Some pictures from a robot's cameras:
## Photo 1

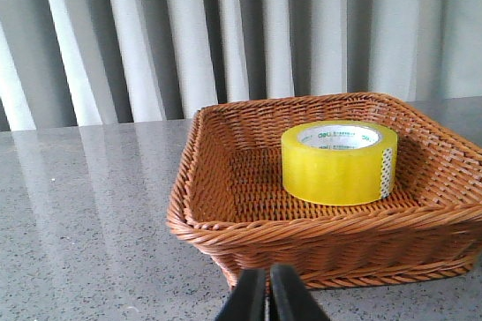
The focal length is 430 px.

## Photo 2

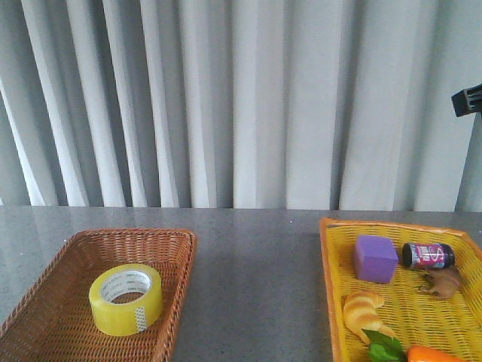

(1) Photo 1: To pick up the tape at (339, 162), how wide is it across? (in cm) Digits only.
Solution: 10.8
